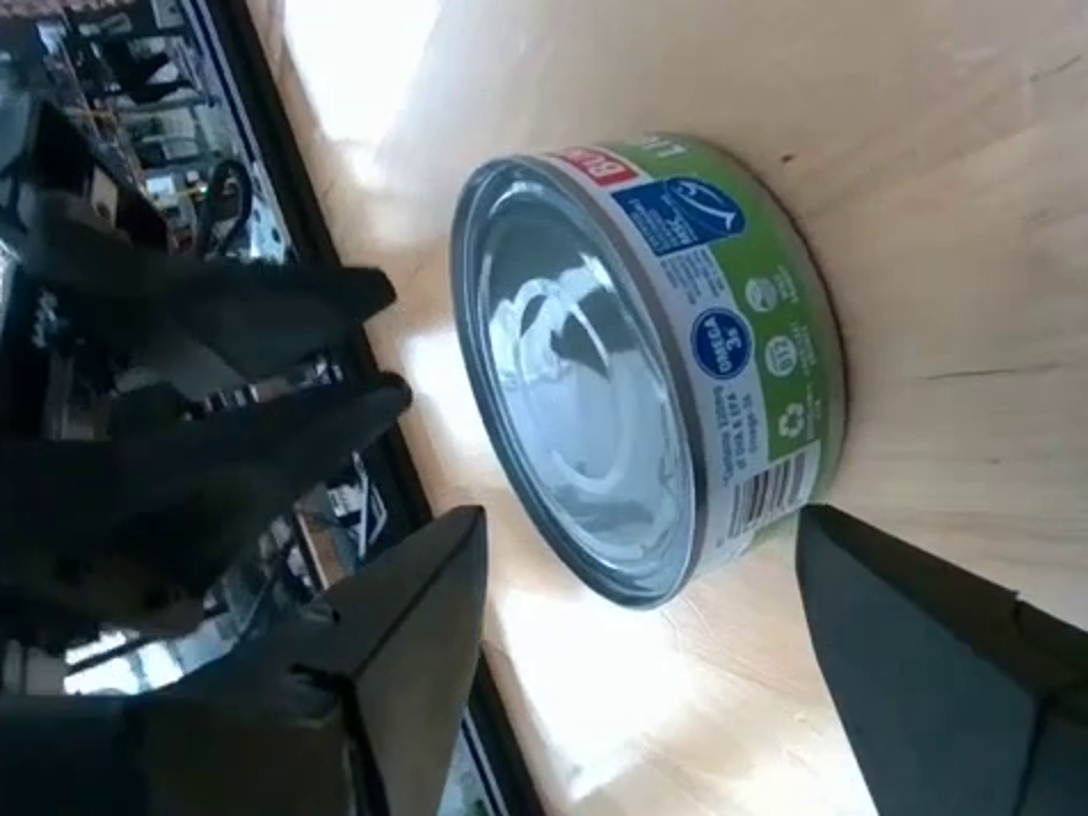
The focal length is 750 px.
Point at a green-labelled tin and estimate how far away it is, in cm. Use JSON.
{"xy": [645, 323], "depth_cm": 10.7}
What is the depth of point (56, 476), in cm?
14.4
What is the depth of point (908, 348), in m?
0.108
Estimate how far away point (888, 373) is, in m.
0.113
